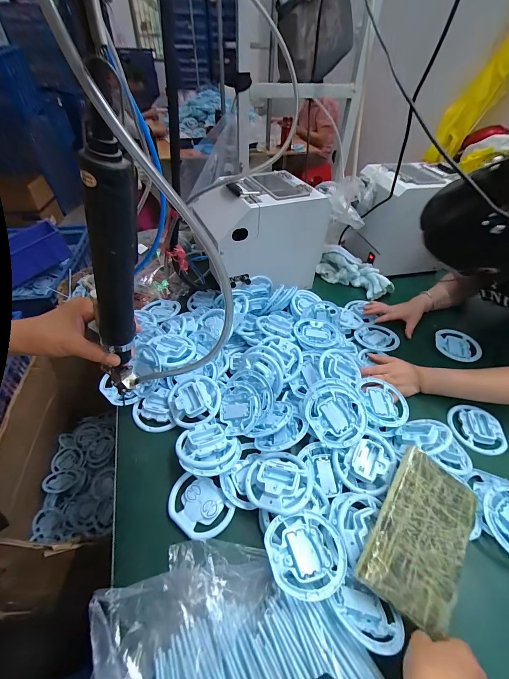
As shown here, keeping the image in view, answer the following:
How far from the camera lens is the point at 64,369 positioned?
3.437 ft

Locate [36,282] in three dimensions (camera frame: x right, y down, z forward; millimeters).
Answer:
(-1217, -318, 1620)

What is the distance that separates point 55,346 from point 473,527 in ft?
2.085

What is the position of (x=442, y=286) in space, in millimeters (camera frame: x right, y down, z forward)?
(513, -144, 793)

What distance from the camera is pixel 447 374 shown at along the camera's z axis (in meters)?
0.613

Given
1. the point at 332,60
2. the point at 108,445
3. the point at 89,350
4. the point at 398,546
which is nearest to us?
the point at 89,350

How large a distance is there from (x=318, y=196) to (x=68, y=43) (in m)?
0.590

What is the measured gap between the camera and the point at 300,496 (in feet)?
1.456

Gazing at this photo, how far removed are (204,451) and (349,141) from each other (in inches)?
43.38

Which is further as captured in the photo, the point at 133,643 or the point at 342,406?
the point at 342,406

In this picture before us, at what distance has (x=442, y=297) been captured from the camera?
2.654 feet

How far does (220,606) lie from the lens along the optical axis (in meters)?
0.368

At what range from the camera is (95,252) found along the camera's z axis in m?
0.265

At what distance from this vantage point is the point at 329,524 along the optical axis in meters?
0.414

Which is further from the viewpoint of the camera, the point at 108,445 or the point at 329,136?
the point at 329,136

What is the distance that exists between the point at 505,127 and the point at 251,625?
7.323ft

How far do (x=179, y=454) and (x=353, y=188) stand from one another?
27.93 inches

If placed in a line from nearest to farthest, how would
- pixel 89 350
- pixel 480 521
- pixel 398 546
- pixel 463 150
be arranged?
pixel 89 350
pixel 398 546
pixel 480 521
pixel 463 150

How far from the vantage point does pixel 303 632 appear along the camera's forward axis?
33.8cm

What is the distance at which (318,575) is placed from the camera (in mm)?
360

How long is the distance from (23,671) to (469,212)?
115.0 cm

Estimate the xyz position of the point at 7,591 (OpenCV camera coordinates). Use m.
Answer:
(-0.516, 0.526, 0.605)

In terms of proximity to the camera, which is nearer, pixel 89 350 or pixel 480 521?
pixel 89 350
